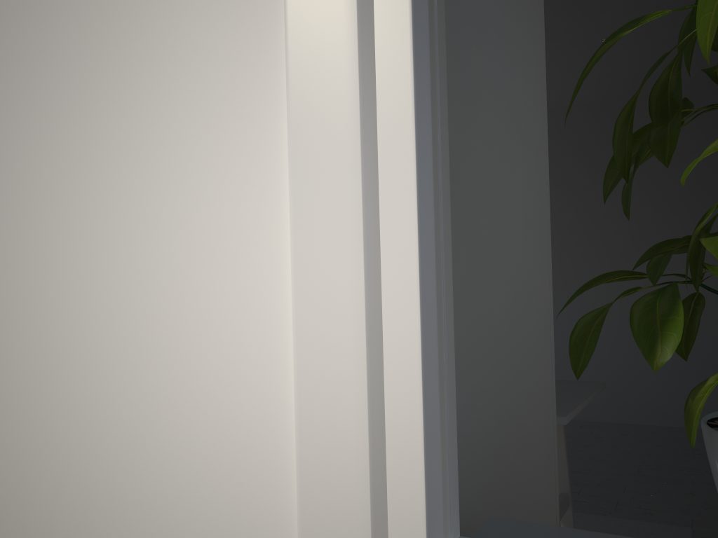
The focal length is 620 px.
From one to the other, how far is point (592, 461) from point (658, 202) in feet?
7.07

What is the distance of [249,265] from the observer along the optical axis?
12.7 inches

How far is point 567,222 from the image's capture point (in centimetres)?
510

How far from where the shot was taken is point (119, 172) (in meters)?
0.37

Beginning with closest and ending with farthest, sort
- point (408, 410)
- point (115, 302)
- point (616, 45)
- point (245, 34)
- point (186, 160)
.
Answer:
point (408, 410) < point (245, 34) < point (186, 160) < point (115, 302) < point (616, 45)

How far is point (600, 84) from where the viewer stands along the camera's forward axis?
4.59 m

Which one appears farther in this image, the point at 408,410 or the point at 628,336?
the point at 628,336

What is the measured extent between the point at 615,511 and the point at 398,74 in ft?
10.2

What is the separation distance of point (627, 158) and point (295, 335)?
0.26 m

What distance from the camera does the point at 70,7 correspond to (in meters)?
0.39

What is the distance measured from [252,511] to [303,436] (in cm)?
6

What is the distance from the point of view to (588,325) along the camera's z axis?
1.29 feet

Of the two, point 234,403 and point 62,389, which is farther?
point 62,389

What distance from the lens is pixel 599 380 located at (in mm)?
4979

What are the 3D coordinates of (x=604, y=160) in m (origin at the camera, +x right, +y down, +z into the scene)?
(1.96, -1.06, 4.96)

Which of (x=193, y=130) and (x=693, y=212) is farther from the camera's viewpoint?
(x=693, y=212)

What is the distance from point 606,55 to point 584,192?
1.25 metres

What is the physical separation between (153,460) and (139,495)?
0.02 metres

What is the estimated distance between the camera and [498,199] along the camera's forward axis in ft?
2.33

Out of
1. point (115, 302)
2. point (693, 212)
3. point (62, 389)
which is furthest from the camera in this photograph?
point (693, 212)

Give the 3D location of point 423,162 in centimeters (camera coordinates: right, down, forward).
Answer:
(3, -6, 27)

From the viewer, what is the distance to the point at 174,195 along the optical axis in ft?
1.14

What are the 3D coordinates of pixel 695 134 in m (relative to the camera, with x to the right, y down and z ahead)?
(2.51, -1.18, 4.64)
